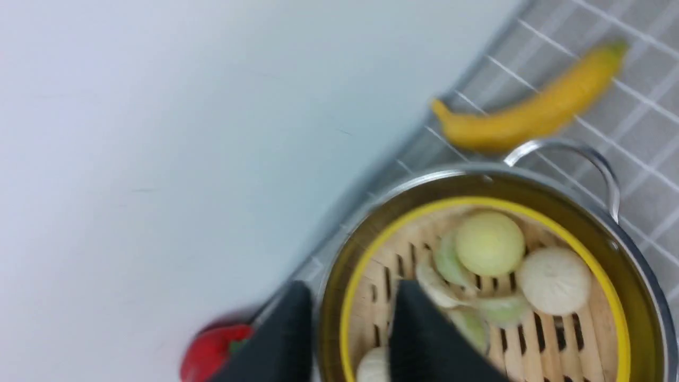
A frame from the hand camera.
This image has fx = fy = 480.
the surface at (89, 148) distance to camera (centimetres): 24
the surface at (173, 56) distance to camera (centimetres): 24
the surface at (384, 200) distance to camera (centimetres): 37
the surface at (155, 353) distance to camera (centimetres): 43
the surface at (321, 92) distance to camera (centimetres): 33
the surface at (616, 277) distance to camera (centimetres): 32
